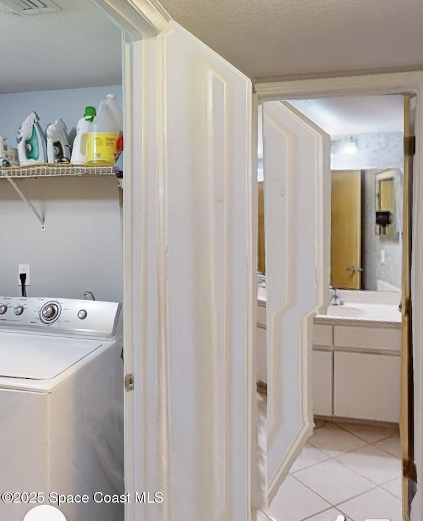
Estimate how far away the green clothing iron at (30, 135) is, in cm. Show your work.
Edges: (32, 111), (38, 165)
Physical span parallel to the image plane ~ 25.0 cm
Span in the image = sqrt((38 - 32)**2 + (165 - 111)**2) = 54 px
Focal length ~ 420 px
Depth = focal length * physical span / span in the image = 420 * 25.0 / 54 = 194.4 cm
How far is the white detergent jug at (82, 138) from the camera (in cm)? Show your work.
Edges: (89, 105), (76, 164)
Physical span parallel to the image plane ~ 26.9 cm
Span in the image = sqrt((89 - 76)**2 + (164 - 105)**2) = 60 px
Depth = focal length * physical span / span in the image = 420 * 26.9 / 60 = 188.3 cm
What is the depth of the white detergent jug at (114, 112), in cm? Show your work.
Edges: (99, 105), (123, 128)
Physical span parallel to the image plane ~ 15.1 cm
Span in the image = sqrt((123 - 99)**2 + (128 - 105)**2) = 33 px
Depth = focal length * physical span / span in the image = 420 * 15.1 / 33 = 192.2 cm
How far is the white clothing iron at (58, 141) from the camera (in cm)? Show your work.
Edges: (59, 118), (61, 163)
Physical span parallel to the image plane ~ 20.8 cm
Span in the image = sqrt((61 - 59)**2 + (163 - 118)**2) = 45 px
Depth = focal length * physical span / span in the image = 420 * 20.8 / 45 = 194.1 cm
